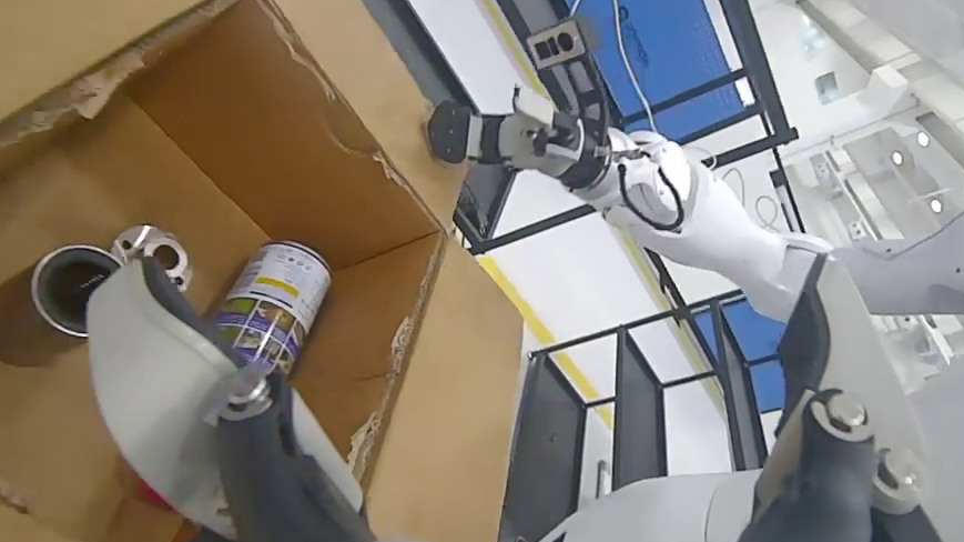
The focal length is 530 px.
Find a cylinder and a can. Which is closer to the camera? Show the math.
Cylinder: pixel (31, 317), depth ≈ 25.8 cm
Can: pixel (267, 313), depth ≈ 38.5 cm
Compare the depths: 25.8 < 38.5
Answer: cylinder
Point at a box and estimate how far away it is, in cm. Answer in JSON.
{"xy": [90, 64], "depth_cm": 21.8}
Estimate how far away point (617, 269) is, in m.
3.446
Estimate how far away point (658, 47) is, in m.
3.088
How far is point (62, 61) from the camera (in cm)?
20.5
